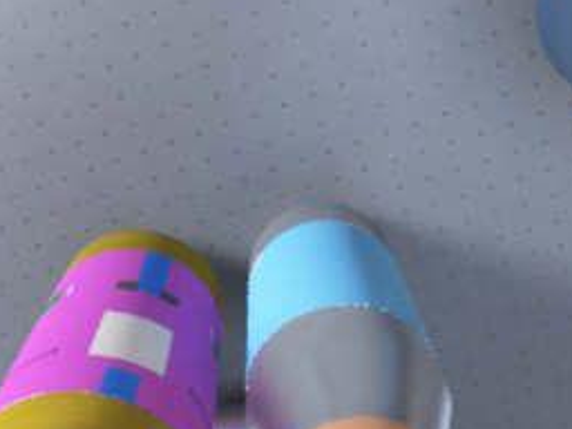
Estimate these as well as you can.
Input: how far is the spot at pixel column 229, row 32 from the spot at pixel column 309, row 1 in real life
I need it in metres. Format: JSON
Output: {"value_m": 0.022}
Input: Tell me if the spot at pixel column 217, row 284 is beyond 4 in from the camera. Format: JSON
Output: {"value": true}
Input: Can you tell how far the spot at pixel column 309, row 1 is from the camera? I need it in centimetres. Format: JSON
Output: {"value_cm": 18.9}
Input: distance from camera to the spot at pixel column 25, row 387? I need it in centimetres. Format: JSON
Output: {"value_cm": 13.5}
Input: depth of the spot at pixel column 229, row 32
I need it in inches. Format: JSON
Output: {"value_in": 7.5}
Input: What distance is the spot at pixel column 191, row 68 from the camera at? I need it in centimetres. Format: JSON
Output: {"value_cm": 19.4}
